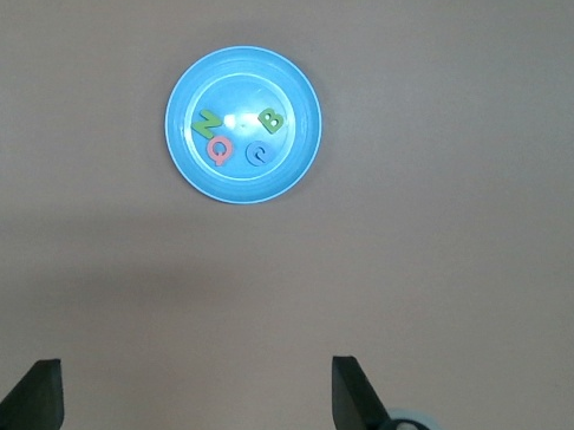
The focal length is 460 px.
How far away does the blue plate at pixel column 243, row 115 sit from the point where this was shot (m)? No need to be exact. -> 0.59
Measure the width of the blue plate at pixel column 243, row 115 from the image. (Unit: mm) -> 196
